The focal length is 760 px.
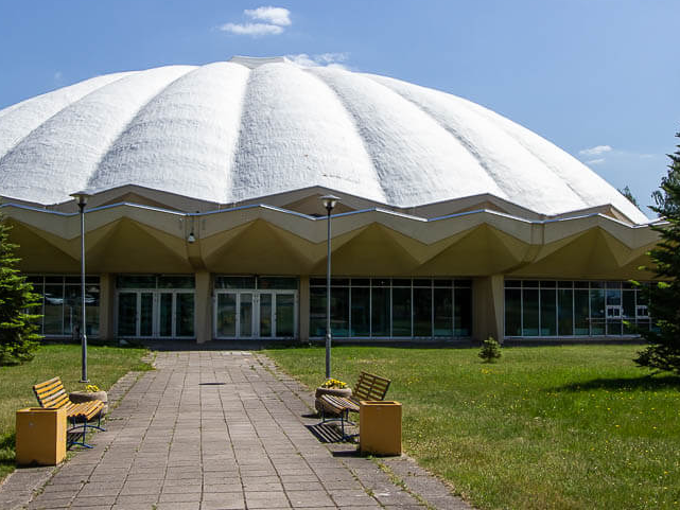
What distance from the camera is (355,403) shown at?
11.5m

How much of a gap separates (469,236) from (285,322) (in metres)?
8.08

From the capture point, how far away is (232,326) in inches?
1207

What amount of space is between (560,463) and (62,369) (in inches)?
548

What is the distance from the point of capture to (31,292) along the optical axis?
2147cm

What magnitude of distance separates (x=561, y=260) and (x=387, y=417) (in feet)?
78.5

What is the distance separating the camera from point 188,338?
99.6 ft

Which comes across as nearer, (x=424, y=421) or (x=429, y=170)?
(x=424, y=421)

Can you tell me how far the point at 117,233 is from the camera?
1079 inches

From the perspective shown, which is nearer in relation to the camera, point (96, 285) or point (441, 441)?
point (441, 441)

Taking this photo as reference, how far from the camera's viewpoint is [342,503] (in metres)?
7.04

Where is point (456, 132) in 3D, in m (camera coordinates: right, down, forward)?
(5.63, -5.99, 37.35)

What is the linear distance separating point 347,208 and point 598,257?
10814 mm

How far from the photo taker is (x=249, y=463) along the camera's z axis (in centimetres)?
861

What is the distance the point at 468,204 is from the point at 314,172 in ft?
20.3

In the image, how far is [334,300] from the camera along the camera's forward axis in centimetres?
3208

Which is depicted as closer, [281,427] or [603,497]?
[603,497]

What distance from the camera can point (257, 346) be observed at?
28.4 m

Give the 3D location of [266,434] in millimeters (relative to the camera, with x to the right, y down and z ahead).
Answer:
(-1017, 2462, 10589)

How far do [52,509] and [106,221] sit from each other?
20771 mm

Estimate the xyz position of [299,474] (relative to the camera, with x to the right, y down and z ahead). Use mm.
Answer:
(-434, 2310, 8154)

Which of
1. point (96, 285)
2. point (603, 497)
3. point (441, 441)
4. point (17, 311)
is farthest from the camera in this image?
point (96, 285)

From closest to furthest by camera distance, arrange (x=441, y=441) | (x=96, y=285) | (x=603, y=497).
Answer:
1. (x=603, y=497)
2. (x=441, y=441)
3. (x=96, y=285)
